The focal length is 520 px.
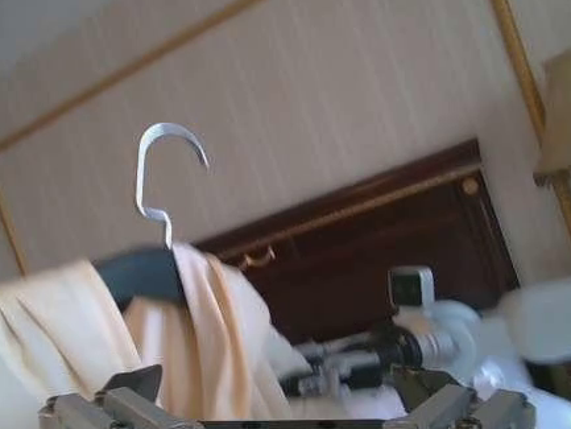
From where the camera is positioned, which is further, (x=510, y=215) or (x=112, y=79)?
(x=112, y=79)

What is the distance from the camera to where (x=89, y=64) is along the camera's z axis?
2.271 meters

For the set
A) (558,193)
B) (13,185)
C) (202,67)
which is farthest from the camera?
(13,185)

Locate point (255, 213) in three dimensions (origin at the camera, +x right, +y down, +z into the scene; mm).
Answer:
(-123, -3, 2084)

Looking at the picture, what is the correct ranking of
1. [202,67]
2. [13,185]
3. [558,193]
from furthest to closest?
[13,185] → [202,67] → [558,193]

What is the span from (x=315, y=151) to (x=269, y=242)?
0.388 m

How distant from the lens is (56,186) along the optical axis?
7.877ft

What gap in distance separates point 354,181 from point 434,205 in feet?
0.988

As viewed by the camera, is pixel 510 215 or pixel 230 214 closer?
pixel 510 215

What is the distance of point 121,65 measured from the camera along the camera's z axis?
2217 mm

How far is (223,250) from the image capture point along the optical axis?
2.099 meters

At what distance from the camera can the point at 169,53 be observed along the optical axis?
7.017 ft

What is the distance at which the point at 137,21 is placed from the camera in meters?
2.174

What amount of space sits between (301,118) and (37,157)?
1312 mm

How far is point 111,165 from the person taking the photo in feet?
7.491

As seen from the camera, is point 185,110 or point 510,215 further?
point 185,110

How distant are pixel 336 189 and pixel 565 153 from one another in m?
0.756

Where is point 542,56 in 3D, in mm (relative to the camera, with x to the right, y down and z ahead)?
(799, -490, 1712)

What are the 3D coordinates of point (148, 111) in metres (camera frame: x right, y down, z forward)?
(-0.580, -0.432, 2.196)

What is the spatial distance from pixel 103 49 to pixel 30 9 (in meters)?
0.431

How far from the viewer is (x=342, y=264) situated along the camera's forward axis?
1949mm

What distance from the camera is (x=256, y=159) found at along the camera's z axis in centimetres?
206.1

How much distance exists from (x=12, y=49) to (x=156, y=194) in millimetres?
1005
